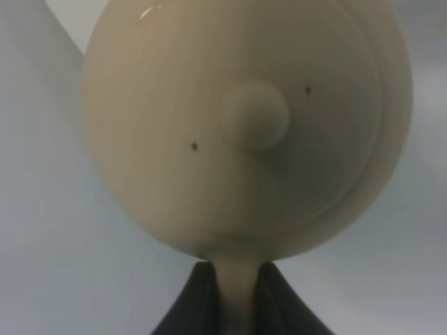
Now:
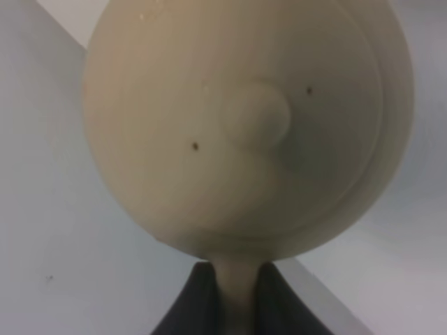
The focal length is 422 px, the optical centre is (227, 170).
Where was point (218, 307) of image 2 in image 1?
on the gripper
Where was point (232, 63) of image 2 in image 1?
[234, 63]
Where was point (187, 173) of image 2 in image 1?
[168, 163]
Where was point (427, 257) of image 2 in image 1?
[366, 288]
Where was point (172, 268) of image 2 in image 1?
[113, 266]
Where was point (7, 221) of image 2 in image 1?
out of view
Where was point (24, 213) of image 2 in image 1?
out of view
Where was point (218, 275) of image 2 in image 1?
on the gripper
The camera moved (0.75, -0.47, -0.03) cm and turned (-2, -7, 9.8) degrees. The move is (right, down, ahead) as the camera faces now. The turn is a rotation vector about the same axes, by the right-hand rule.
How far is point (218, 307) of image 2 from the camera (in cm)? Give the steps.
In image 1: it moves with the camera, so can't triangulate
Estimated depth: about 10.5 cm
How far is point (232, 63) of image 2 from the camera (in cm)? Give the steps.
In image 1: (234, 63)
Lens distortion: small
Without the rotation = (234, 63) rotated by (2, 7, -9.8) degrees = (266, 42)
Parallax in x = 266 - 232 = 34 px
Pixels from centre = 266 - 227 = 39 px
Depth = (focal length * move right - pixels from centre * move ahead) / parallax = (422 * 0.75 - 39 * (-0.03)) / 34 = (316.5 - (-1.17)) / 34 = 317.67 / 34 = 9.3 cm
